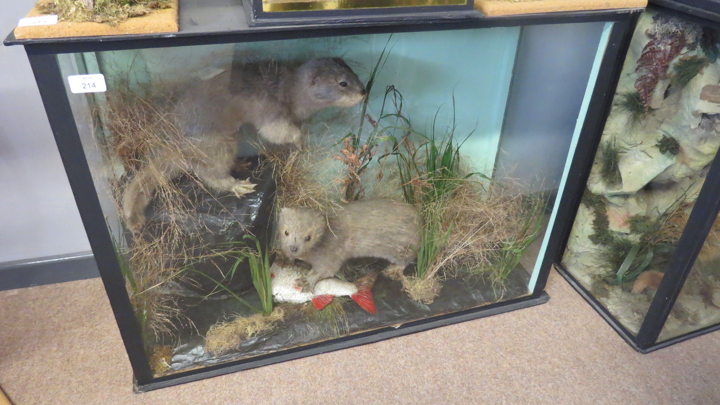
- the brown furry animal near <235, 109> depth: 104.3 cm.
